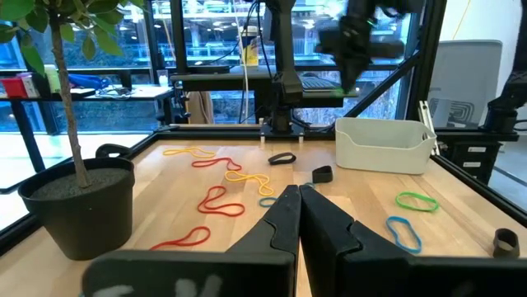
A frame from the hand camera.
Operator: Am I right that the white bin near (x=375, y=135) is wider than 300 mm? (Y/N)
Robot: N
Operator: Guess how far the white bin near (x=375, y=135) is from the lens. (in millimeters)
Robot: The camera is 657 mm from the white bin near (x=375, y=135).
